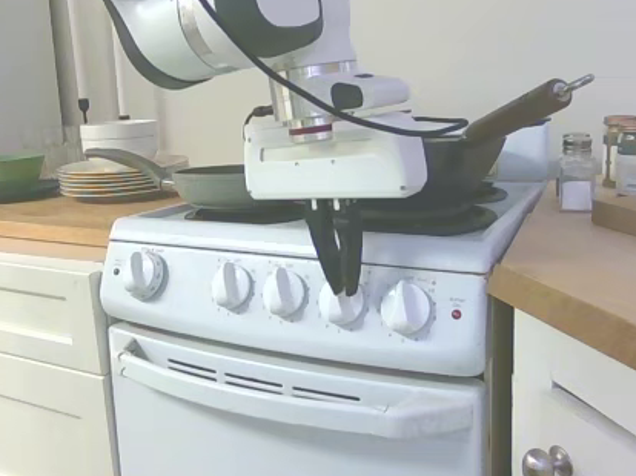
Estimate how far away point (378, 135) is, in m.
0.53
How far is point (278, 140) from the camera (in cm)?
60.6
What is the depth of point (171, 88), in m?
0.57
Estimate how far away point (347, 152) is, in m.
0.56
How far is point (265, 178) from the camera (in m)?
0.63
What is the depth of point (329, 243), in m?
0.60
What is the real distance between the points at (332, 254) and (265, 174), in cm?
10.7
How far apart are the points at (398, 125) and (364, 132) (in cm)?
3.2
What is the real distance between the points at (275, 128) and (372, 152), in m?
0.12
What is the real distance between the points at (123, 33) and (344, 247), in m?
0.28
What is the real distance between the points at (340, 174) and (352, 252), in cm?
8.3
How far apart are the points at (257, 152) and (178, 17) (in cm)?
17.9
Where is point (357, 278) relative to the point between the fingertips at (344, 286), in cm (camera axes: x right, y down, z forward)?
1.2, -0.8, -0.3
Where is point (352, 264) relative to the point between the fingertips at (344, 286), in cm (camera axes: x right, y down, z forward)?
0.7, -2.3, -1.3
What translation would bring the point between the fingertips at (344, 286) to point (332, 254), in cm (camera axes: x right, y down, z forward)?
-1.3, -3.3, -0.8
